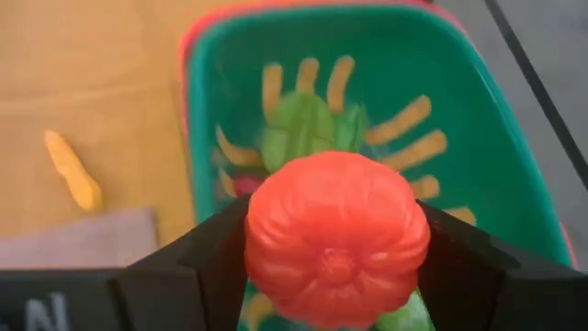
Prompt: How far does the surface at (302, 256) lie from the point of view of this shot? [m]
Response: 0.083 meters

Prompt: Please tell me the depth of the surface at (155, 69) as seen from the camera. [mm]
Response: 235 millimeters

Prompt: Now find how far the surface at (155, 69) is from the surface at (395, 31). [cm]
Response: 18.0 centimeters

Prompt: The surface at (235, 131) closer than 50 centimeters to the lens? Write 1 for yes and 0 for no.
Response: 1

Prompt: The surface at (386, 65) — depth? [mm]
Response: 210 millimeters

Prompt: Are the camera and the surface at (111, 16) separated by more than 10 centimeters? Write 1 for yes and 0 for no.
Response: 1

